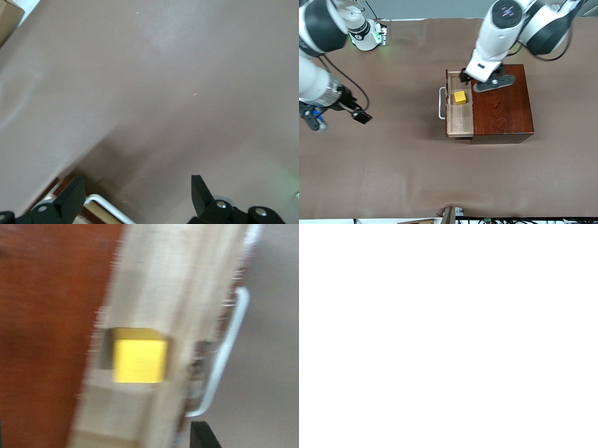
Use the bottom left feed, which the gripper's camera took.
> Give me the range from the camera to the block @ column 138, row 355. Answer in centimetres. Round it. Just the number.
34
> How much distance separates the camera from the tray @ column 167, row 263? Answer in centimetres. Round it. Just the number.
37
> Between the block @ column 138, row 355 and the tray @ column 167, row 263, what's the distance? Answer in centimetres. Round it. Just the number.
11
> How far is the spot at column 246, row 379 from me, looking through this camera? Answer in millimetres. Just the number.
571
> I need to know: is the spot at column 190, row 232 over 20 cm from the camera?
Yes
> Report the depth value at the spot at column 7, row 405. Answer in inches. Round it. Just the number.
12
